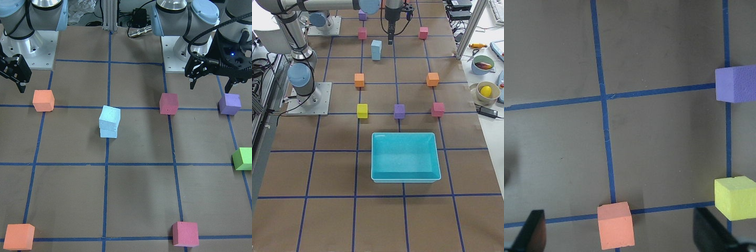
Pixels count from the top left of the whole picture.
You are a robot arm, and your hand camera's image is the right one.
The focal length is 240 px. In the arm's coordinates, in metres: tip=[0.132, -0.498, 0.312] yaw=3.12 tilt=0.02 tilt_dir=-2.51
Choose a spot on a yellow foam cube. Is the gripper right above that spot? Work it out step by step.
Yellow foam cube: at (737, 197)
Going straight down, the gripper lands at: (603, 139)
Error right in the image ≈ 0.235 m
Error up in the image ≈ -0.101 m
Image right, in the arm's axes = (cos(yaw), sin(yaw)) = (cos(3.12), sin(3.12)) = (-1.000, 0.022)
Image up, in the arm's axes = (-sin(yaw), cos(yaw)) = (-0.022, -1.000)
Move = error right · image right + error up · image up = 0.235 · (-1.000, 0.022) + (-0.101) · (-0.022, -1.000) = (-0.233, 0.106) m
New position = tip + move = (0.132, -0.498) + (-0.233, 0.106) = (-0.101, -0.392) m
Distance to move = √((-0.233)² + 0.106²) = 0.256 m
Lined up (within 0.02 m)? 0.256 ≥ 0.02, so no
